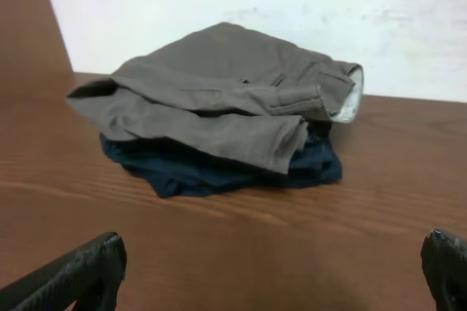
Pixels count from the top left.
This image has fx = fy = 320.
Q1. what's the forward distance to the black cloth garment @ <182, 171> from the fingertips along the approach axis
A rough figure will do. Answer in a sentence.
A1. It's 22cm.

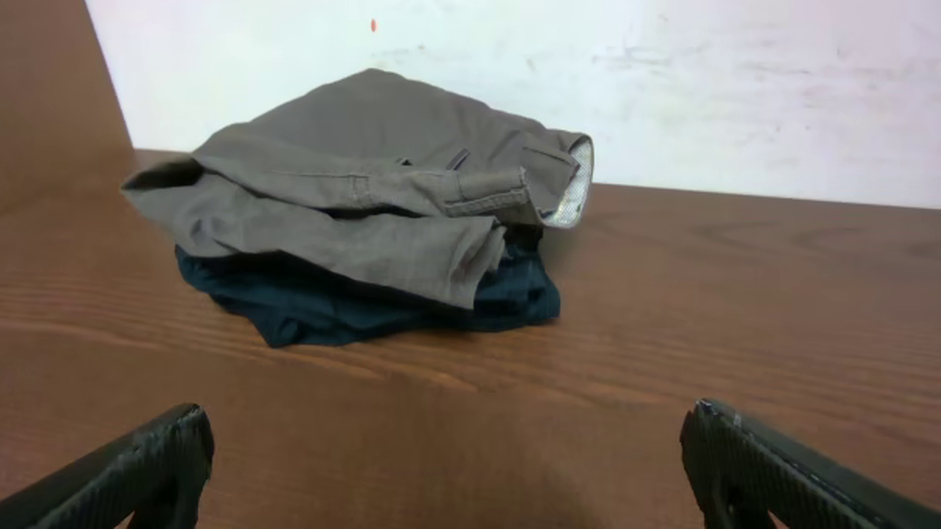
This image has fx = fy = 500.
Q2. what's the forward distance to the black cloth garment @ <307, 305> from the fingertips along the approach axis
A rough figure will do. Answer in a sentence.
A2. It's 22cm.

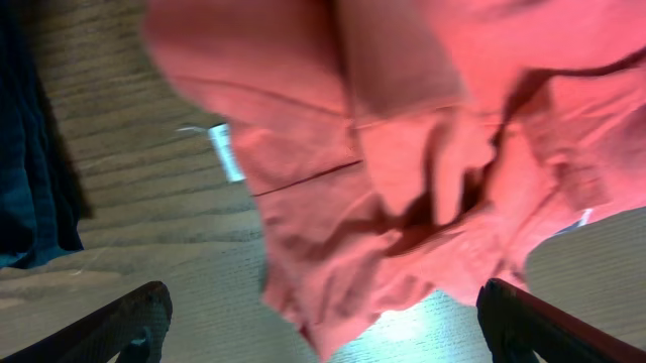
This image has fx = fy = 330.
Q3. what's the forward distance to the black cloth garment @ <38, 202> from the fingertips along the approach axis
A rough figure will do. Answer in a sentence.
A3. It's 6cm.

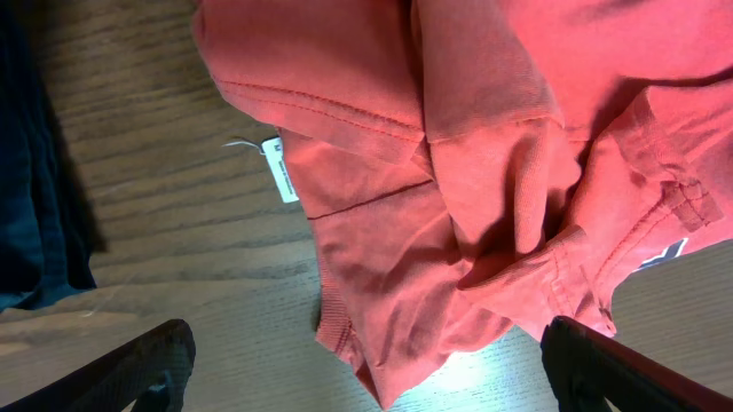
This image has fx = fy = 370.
Q4. what's the forward distance to the black cloth garment @ <44, 234> from the fingertips along the approach axis
A rough figure will do. Answer in a sentence.
A4. It's 6cm.

